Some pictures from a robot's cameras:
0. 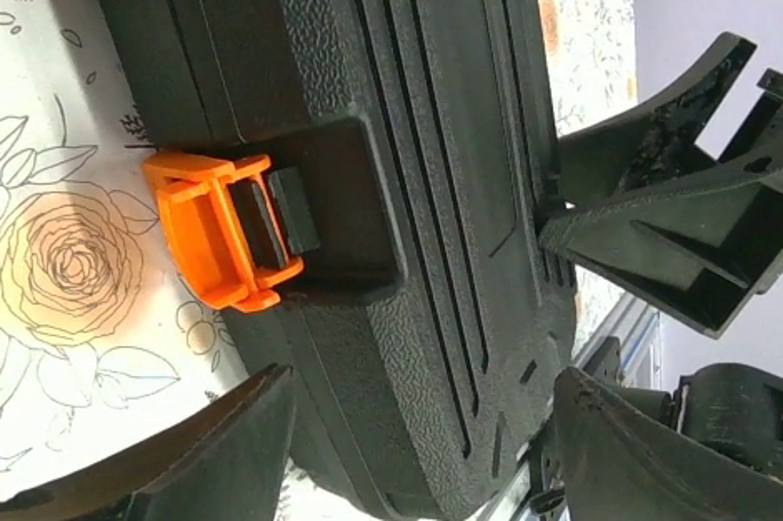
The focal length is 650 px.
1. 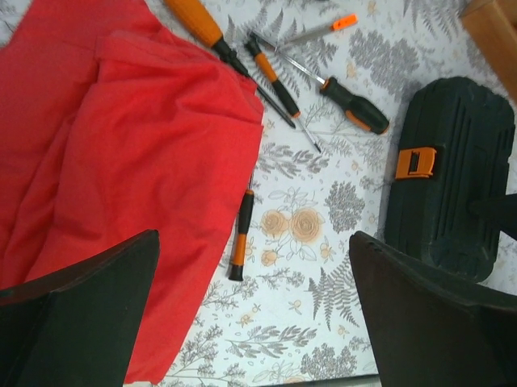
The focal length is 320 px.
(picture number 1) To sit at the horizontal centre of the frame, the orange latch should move left.
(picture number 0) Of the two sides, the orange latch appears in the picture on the left.
